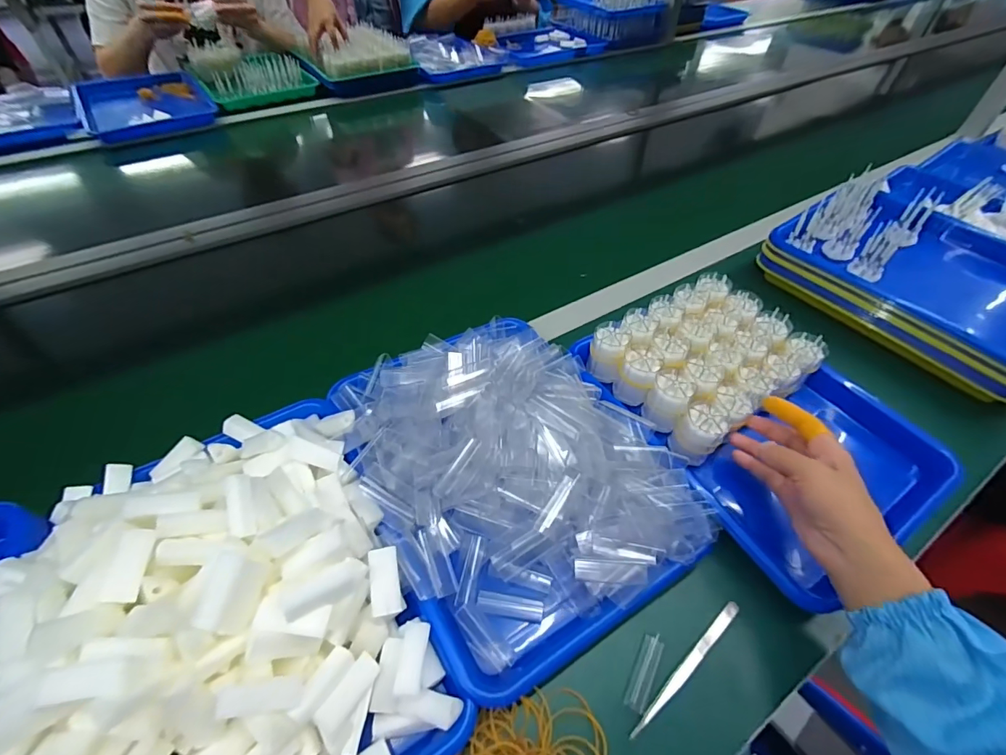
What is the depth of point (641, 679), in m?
0.353
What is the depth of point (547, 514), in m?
0.383
